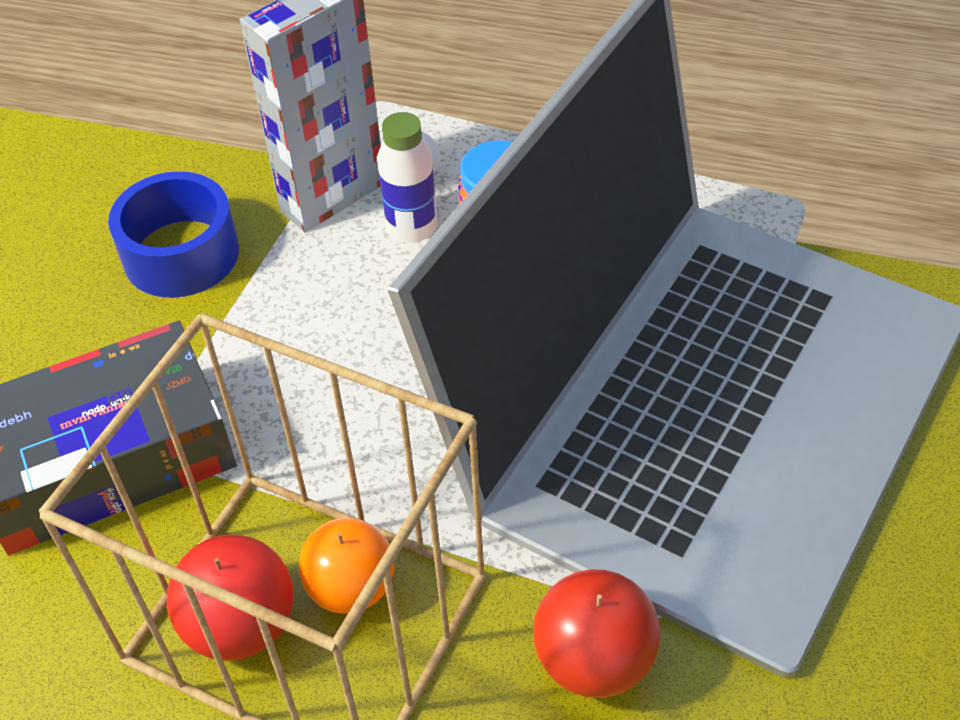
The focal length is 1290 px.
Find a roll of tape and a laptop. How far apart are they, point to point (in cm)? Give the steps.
Roll of tape: at (166, 209), depth ≈ 106.6 cm
Laptop: at (665, 364), depth ≈ 95.3 cm
Gap in the image plane ≈ 41.5 cm
Depth gap = 106.6 − 95.3 = 11.3 cm
Distance = √(gap in the image plane² + depth gap²) = √(41.5² + 11.3²) = 43.0 cm
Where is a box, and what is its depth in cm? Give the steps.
Position in the image: (315, 104)
Opposite edges: (261, 122), (375, 98)
Size in the image = √((375 − 261)² + (122 − 98)²) = 116 px
Physical size ≈ 9.3 cm
Depth = focal length × physical size / size in the image = 1290 × 9.3 / 116 = 103.4 cm
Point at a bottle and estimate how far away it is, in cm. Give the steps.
Position in the image: (406, 179)
Opposite edges: (380, 179), (433, 174)
Size in the image = √((433 − 380)² + (179 − 174)²) = 53 px
Physical size ≈ 4.1 cm
Depth = focal length × physical size / size in the image = 1290 × 4.1 / 53 = 99.8 cm
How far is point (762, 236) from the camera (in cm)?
103.2
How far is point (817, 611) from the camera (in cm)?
82.5
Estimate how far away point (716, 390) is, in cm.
93.6
